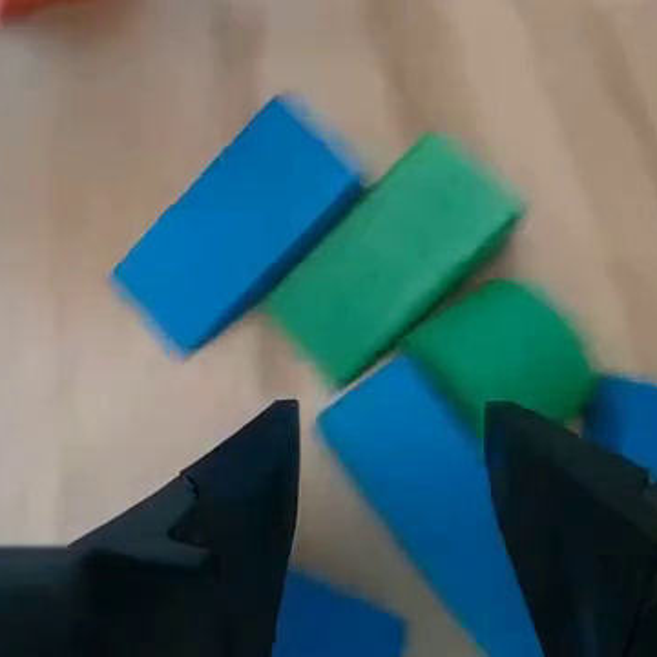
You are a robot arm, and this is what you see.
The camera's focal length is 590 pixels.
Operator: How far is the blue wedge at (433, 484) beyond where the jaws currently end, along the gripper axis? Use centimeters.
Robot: 0.6 centimeters
